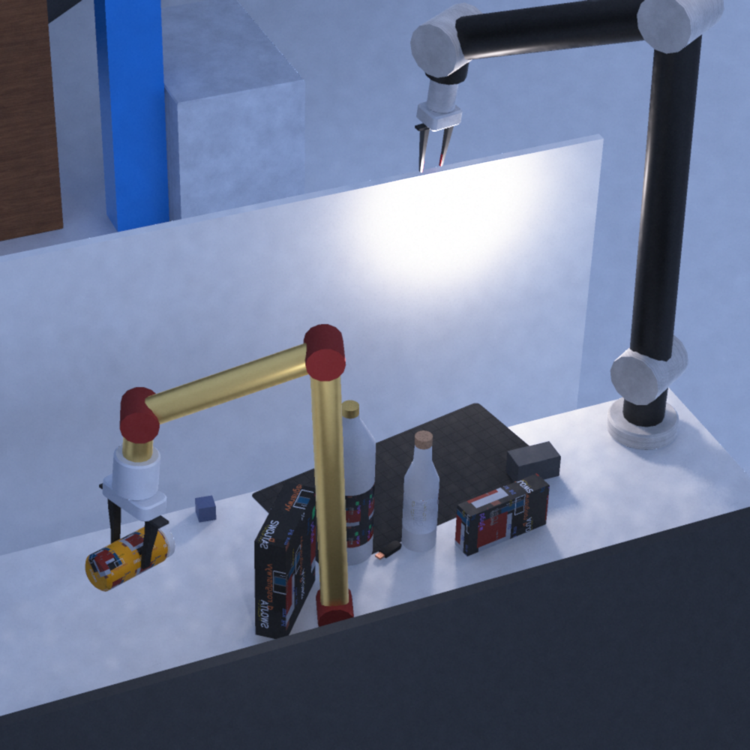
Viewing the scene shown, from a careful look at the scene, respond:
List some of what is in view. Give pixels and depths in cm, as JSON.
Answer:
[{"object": "jar", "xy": [126, 559], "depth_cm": 323.4}]

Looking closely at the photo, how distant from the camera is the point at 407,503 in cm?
361.2

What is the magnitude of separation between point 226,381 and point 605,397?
2.261 meters

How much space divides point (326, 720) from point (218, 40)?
9.924ft

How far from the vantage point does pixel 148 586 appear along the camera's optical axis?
11.726ft

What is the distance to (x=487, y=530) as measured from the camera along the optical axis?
3.648 m

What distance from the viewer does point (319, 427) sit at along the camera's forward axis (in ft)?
10.279

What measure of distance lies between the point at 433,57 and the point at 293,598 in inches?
39.70

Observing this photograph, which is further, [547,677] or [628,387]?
[628,387]

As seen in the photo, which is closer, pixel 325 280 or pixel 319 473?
pixel 319 473

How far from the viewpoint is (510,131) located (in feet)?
20.528

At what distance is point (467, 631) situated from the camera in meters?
3.163

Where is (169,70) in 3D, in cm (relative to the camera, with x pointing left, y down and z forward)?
(54.9, -81.1, 563.8)

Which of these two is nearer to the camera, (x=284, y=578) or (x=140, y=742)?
(x=140, y=742)

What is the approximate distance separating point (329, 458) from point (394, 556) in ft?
1.747

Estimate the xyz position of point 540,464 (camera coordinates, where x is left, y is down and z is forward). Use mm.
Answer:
(-298, 161, 3805)

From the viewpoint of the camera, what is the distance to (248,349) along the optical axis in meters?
4.050

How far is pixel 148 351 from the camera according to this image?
155.66 inches
